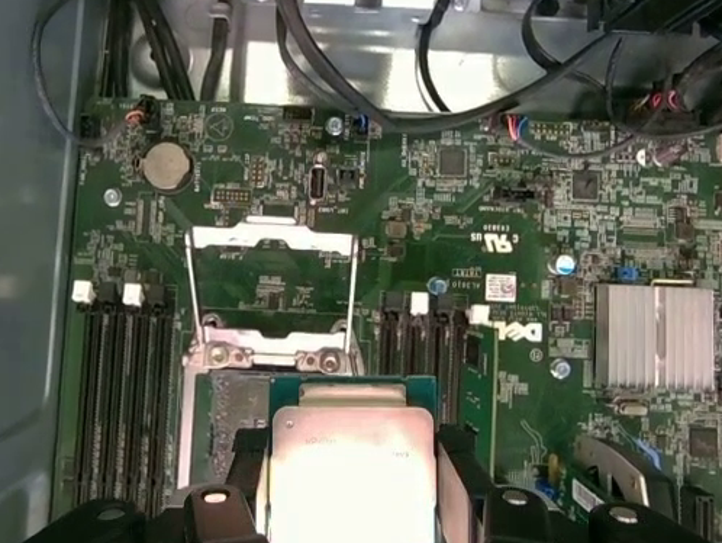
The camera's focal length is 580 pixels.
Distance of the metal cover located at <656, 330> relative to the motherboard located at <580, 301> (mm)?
30

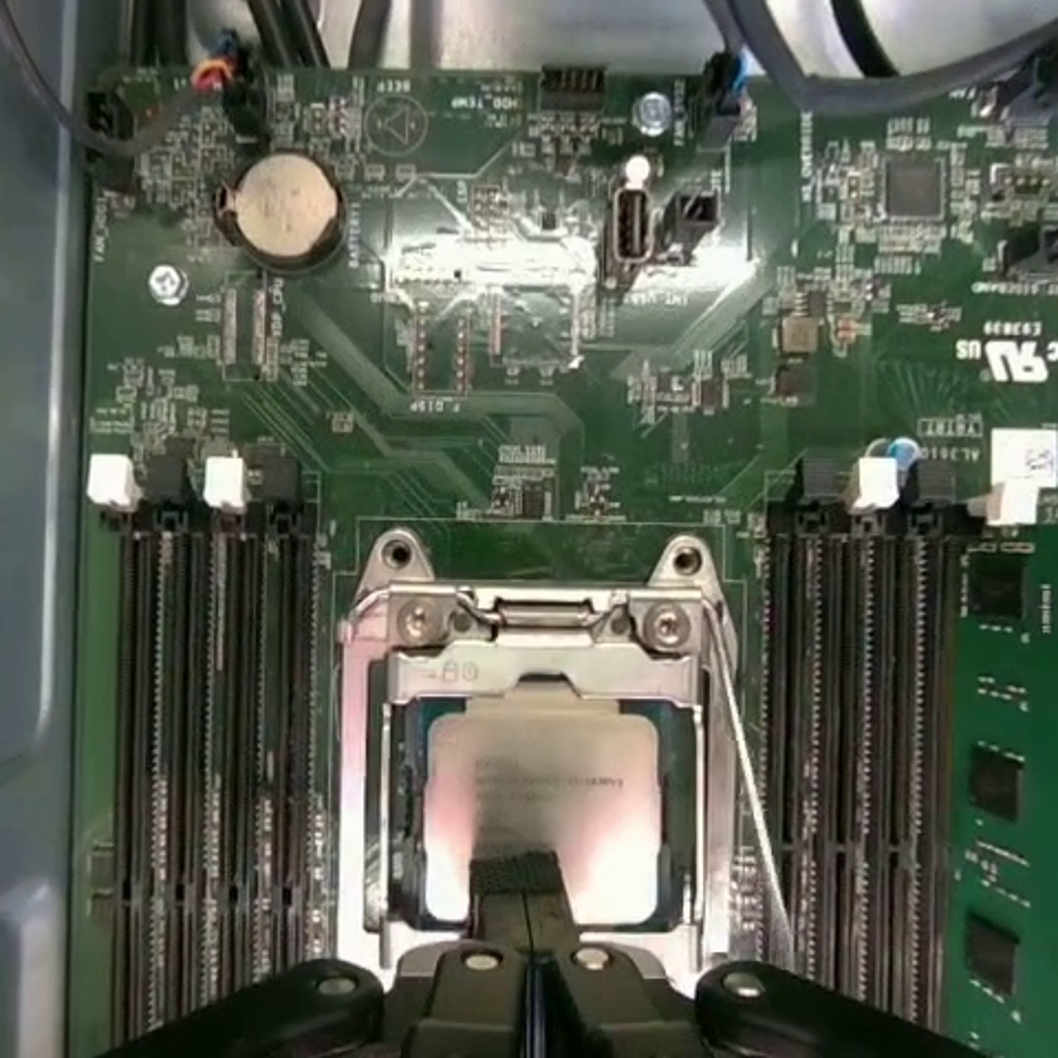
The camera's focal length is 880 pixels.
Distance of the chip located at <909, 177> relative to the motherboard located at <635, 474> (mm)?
80

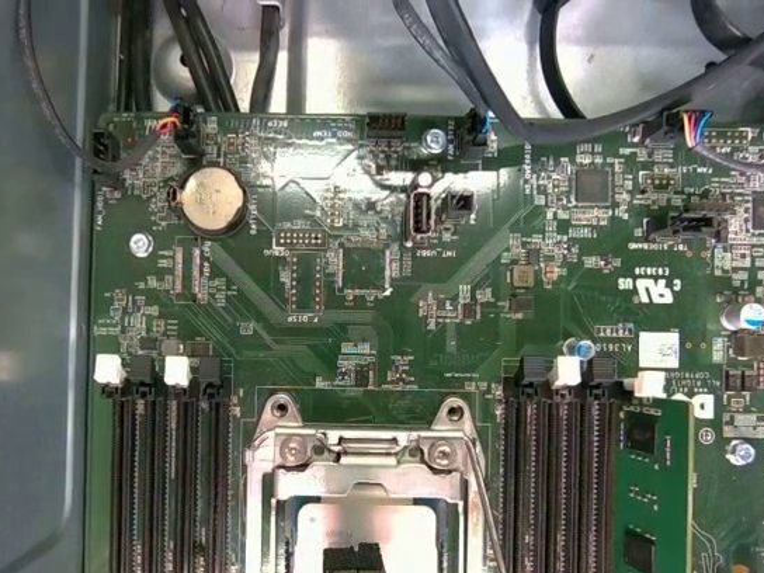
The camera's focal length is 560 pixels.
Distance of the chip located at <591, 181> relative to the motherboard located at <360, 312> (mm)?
86

